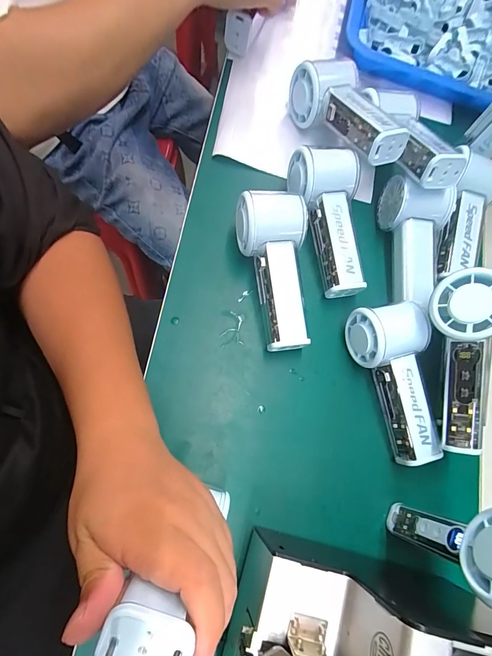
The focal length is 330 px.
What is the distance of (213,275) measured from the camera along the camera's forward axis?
36.2cm

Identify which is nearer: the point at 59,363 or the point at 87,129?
the point at 59,363

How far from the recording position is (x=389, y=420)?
0.32 meters

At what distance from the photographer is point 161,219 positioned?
0.56m

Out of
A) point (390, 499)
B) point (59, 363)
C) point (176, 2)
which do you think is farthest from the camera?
point (176, 2)

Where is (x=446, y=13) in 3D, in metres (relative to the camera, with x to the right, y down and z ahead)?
(0.250, -0.387, 0.476)

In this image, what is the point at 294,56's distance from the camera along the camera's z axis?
474mm

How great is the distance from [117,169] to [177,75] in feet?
0.90

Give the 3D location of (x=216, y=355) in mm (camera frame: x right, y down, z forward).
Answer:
(-30, 30, 324)

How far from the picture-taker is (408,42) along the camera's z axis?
475 millimetres

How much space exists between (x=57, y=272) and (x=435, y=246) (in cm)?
37.9

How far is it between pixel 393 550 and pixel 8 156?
437mm

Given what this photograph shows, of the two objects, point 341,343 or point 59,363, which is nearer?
point 59,363

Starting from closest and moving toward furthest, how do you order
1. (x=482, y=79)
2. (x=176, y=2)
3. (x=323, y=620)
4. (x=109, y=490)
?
1. (x=109, y=490)
2. (x=323, y=620)
3. (x=176, y=2)
4. (x=482, y=79)

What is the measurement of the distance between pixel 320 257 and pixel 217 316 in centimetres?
12.6

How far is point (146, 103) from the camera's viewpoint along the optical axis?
61.6cm

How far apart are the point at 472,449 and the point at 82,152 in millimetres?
643

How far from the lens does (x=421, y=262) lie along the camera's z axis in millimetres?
397

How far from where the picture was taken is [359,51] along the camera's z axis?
46.5cm

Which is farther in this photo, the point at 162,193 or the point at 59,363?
the point at 162,193

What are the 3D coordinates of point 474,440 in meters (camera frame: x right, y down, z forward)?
(0.193, 0.097, 0.275)

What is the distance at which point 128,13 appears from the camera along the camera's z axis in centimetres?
34.0

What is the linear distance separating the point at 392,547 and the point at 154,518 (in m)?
0.25
